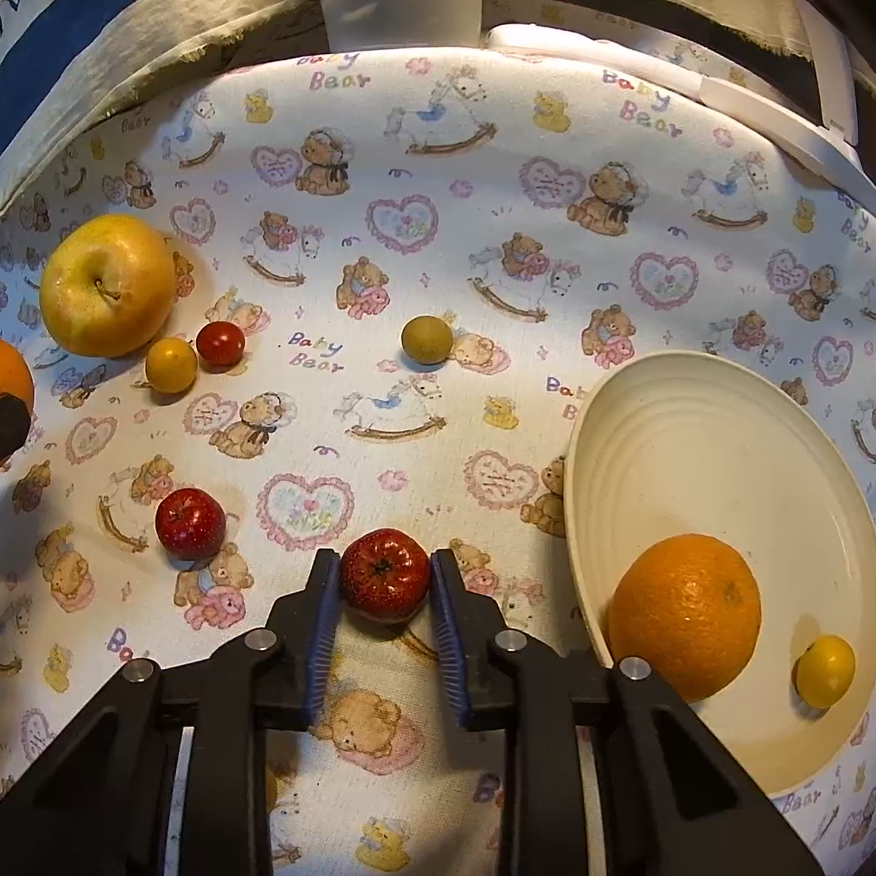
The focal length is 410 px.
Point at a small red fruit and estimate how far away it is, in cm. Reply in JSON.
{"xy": [385, 567], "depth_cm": 11.6}
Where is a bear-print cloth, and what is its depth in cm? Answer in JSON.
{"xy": [419, 223], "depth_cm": 17.9}
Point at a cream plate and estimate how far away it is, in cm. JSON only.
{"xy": [722, 418], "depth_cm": 15.4}
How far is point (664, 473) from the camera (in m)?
0.144
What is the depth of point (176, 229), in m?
0.214
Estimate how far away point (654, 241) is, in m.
0.143
